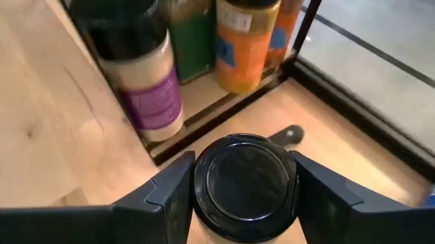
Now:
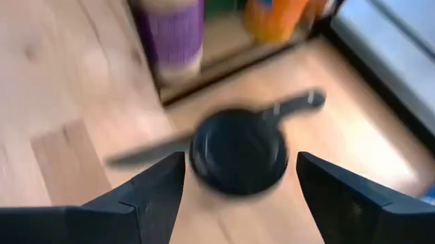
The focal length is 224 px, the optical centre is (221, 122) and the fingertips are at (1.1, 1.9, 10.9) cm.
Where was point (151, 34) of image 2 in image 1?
[133, 105]
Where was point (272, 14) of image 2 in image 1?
[238, 71]
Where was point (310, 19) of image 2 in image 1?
[274, 66]
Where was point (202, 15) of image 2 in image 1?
[177, 83]
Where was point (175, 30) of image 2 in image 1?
[154, 99]
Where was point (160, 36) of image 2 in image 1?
[142, 106]
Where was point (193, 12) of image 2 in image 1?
[168, 82]
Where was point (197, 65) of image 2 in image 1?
[179, 122]
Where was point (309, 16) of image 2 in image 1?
[273, 64]
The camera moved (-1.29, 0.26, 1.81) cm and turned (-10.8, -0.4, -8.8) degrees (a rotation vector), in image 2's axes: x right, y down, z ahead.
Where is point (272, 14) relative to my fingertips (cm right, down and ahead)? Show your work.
In image 1: (238, 71)
Lens distortion: small
Corrected for the turn = (238, 71) rotated by (10.8, 0.4, 8.8) degrees = (252, 28)
Parallax in x = 252 − 272 = -20 px
Pixels from centre = 252 − 221 = 31 px
Depth = (focal length × move right − pixels from centre × move ahead) / parallax = (224 × (-1.29) − 31 × 1.81) / (-20) = (-288.96 − 56.11) / (-20) = -345.07 / (-20) = 17.3 cm
Right of the camera = (x − centre x) × depth / focal length = (272 − 221) × 17.3 / 224 = 3.9 cm
Down from the camera = (y − centre y) × depth / focal length = (14 − 122) × 17.3 / 224 = -8.3 cm
Offset = (right, down, depth) − fingertips = (3.9, -8.3, 17.3) − (1.1, 1.9, 10.9) = (2.8, -10.2, 6.4) cm
Between the fingers? no
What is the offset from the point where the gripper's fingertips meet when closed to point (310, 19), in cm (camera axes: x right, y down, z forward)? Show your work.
In image 1: (274, 66)
Lens distortion: small
Corrected for the turn = (274, 66) rotated by (10.8, 0.4, 8.8) degrees = (291, 28)
Parallax in x = 291 − 310 = -19 px
Pixels from centre = 291 − 221 = 70 px
Depth = (focal length × move right − pixels from centre × move ahead) / parallax = (224 × (-1.29) − 70 × 1.81) / (-19) = (-288.96 − 126.7) / (-19) = -415.66 / (-19) = 21.9 cm
Right of the camera = (x − centre x) × depth / focal length = (310 − 221) × 21.9 / 224 = 8.7 cm
Down from the camera = (y − centre y) × depth / focal length = (19 − 122) × 21.9 / 224 = -10.1 cm
Offset = (right, down, depth) − fingertips = (8.7, -10.1, 21.9) − (1.1, 1.9, 10.9) = (7.6, -12.0, 11.0) cm
Between the fingers? no
